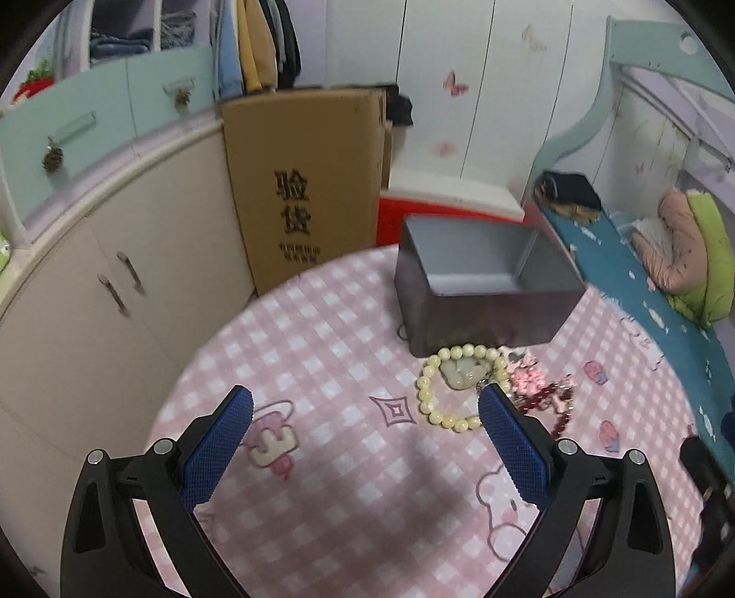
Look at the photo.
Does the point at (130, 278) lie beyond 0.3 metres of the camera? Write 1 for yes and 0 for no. 1
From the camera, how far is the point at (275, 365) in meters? approx. 0.206 metres
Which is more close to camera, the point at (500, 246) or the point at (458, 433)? the point at (458, 433)
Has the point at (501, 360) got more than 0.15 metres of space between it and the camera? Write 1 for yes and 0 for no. 1
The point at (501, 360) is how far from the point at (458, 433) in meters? approx. 0.067 metres
